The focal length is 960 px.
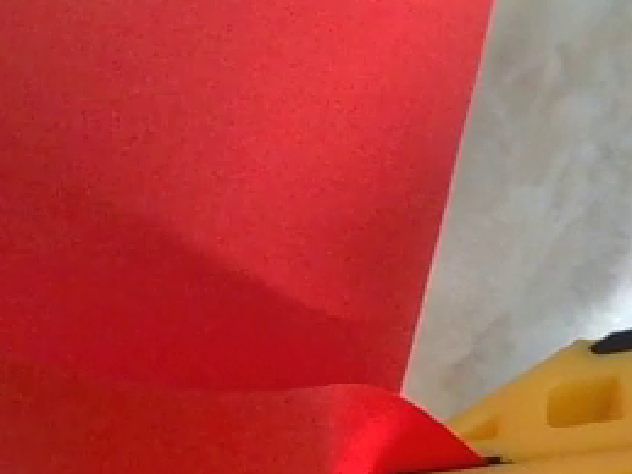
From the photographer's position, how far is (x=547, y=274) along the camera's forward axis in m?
0.165

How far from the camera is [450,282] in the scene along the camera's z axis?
0.141m

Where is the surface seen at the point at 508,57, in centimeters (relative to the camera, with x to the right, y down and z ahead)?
(2.8, -2.6, 13.9)

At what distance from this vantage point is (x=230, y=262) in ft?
0.347

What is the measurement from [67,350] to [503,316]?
0.083 metres

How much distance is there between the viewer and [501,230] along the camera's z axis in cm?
14.9

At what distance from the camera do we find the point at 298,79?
0.107 m

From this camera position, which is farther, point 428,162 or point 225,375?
point 428,162

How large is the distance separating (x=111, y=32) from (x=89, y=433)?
38 mm

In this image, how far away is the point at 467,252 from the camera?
5.60 inches

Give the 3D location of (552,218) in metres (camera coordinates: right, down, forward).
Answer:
(0.040, -0.003, 0.161)

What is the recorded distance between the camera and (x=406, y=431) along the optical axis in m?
0.117

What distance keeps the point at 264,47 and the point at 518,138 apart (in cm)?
5.7

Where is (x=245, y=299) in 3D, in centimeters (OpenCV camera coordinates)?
(-0.8, 0.7, 10.9)

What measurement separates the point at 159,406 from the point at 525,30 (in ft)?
0.253

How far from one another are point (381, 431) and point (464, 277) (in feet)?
0.117

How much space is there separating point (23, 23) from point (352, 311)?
0.186ft

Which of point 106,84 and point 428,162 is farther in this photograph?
point 428,162

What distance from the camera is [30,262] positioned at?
3.46 inches

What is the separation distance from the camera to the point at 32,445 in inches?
3.62

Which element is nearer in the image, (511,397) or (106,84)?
(106,84)
